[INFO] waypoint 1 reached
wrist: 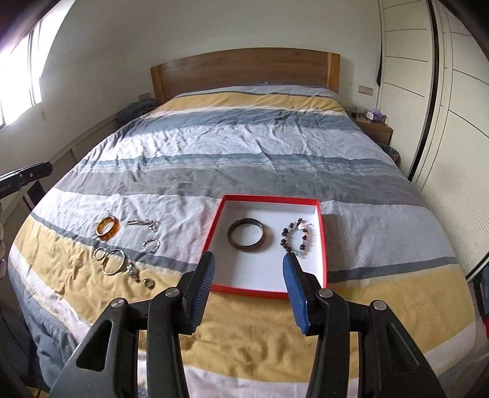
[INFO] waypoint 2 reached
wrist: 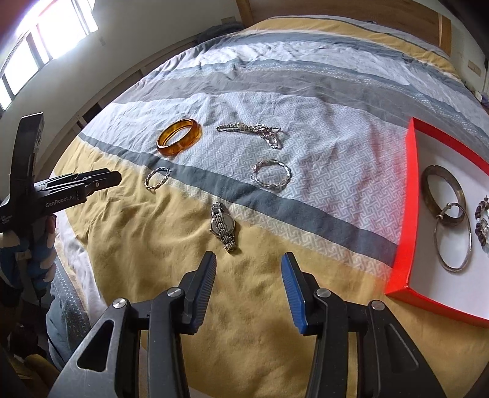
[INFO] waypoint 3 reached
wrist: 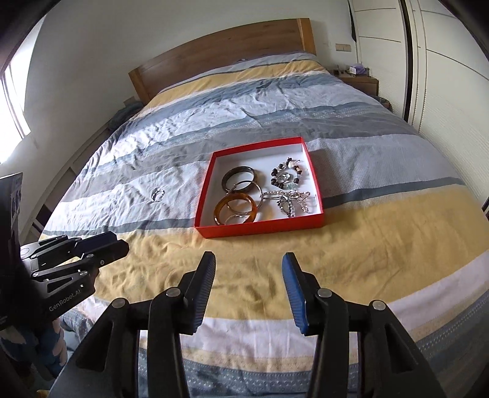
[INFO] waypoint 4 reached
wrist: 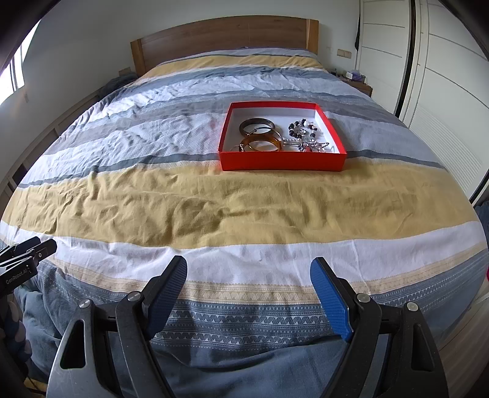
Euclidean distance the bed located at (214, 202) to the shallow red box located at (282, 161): 119mm
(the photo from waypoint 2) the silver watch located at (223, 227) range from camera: 169mm
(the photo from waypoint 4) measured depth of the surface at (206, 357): 136mm
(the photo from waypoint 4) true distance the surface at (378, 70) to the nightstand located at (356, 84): 284mm
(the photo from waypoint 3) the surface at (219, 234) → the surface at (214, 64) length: 1758mm
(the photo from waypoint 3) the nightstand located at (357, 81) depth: 1143mm
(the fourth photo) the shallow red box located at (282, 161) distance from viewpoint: 276mm
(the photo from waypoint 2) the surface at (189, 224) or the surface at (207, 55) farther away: the surface at (207, 55)
